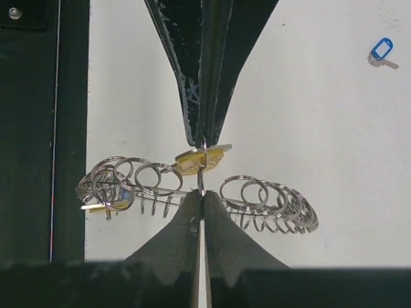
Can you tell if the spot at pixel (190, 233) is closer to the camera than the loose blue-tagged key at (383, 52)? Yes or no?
Yes.

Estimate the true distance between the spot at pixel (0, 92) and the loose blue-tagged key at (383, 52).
53.7cm.

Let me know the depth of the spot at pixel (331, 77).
52.3cm.

